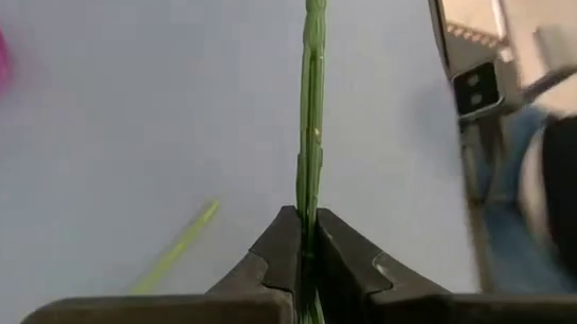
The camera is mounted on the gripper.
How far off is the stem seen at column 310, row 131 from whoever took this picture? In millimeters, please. roughly 109 millimeters
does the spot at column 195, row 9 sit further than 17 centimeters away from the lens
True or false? true
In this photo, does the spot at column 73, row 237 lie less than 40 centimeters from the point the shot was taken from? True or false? true
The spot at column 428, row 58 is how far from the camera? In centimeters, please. roughly 34.6 centimeters
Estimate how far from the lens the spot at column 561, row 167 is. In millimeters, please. roughly 489 millimeters
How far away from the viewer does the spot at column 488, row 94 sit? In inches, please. roughly 11.7 inches
